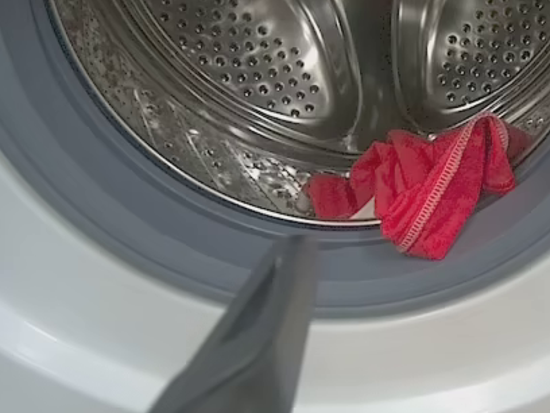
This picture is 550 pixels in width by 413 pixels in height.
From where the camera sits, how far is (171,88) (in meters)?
0.711

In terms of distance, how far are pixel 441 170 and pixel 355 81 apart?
1.140 feet

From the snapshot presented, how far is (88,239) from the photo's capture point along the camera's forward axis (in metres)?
0.379

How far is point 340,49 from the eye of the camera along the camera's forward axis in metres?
0.677

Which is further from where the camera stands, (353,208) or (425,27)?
(425,27)

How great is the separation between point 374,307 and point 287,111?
38.3cm

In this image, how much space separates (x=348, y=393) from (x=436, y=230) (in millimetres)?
120

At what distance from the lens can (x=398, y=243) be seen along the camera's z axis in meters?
0.376

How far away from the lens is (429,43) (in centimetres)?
65.3

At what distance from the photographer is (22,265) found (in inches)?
15.35

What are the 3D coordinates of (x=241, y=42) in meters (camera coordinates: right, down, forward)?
(-0.031, -0.163, 0.689)

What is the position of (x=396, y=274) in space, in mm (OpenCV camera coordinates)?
(67, 39, 363)

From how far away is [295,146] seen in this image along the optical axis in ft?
2.401

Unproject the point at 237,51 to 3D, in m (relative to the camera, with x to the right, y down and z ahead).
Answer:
(-0.035, -0.155, 0.695)

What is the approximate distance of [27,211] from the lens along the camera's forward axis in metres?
0.372

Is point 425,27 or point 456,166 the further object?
point 425,27

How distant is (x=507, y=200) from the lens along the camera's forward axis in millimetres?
352

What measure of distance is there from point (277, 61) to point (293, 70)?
0.061 feet

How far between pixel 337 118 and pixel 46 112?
16.10 inches

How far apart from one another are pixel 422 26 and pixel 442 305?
36.6 centimetres
